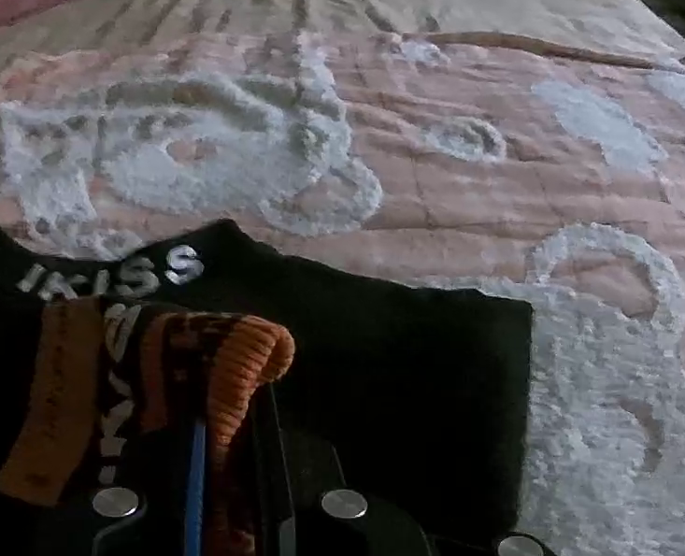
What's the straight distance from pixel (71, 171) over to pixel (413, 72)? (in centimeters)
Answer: 29.4 cm
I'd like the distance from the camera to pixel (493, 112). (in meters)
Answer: 0.421 m
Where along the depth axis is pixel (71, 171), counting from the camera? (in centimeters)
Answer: 34.9 cm
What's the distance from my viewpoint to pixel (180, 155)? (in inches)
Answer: 14.1 in
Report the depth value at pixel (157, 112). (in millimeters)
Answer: 405 mm
